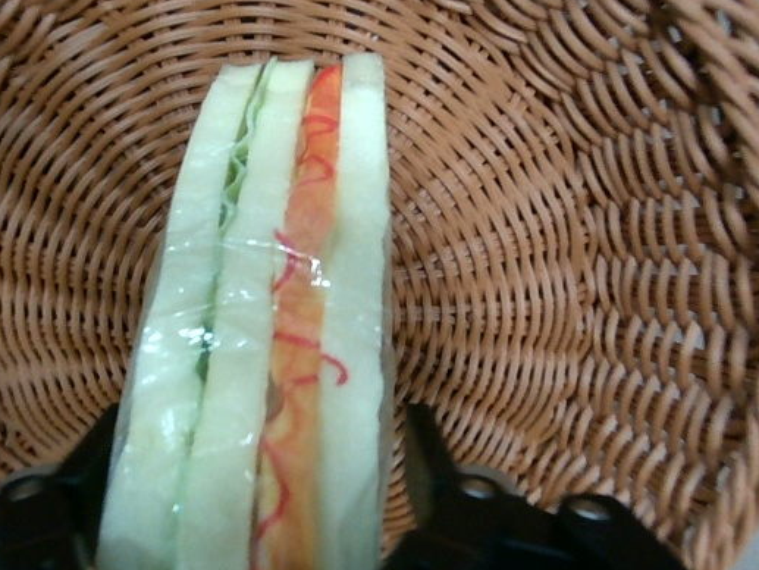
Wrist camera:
**Question:** Imagine arms parked at each side of the frame. Which arm, left or right, would need to stretch more to reach the reddish-brown wicker basket located at 548,174?
**Answer:** left

**Question:** Laying a cloth over one half of the frame, left or right, which half leaves the part of the reddish-brown wicker basket located at 548,174 covered?
**Answer:** right

